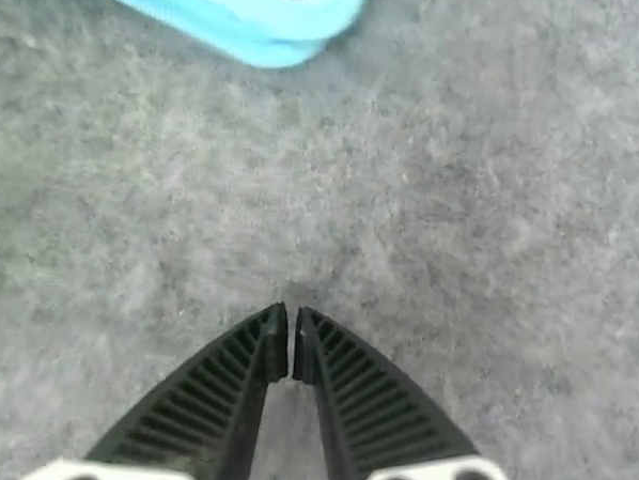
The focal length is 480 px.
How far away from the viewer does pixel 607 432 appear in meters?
0.16

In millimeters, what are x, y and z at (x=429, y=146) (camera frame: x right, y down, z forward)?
(37, -32, 163)

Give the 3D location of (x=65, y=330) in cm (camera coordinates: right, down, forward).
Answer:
(-7.0, 2.5, 13.6)

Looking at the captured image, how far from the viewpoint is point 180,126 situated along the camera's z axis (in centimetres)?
15.1

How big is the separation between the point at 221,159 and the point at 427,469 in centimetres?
10.9

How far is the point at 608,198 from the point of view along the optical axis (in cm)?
17.2

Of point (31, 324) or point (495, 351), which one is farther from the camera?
point (495, 351)

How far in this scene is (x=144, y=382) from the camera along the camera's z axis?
137 millimetres

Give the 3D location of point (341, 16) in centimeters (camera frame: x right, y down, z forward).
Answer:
(0.7, -7.3, 15.8)

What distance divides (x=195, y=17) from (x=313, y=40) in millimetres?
38

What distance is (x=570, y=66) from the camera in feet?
0.59

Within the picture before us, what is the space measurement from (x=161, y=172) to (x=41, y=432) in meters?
0.08

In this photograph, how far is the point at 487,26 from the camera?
6.88 inches

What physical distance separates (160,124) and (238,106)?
0.03 meters

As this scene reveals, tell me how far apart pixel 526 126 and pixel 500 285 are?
0.06 m

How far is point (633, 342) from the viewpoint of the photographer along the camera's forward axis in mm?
165

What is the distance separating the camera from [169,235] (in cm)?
14.5

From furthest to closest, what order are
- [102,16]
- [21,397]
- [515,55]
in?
[515,55]
[102,16]
[21,397]

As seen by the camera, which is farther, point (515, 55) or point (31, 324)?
point (515, 55)

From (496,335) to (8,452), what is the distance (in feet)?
0.48

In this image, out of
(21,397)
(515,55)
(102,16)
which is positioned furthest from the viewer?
(515,55)

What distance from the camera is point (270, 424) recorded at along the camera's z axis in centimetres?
14.1
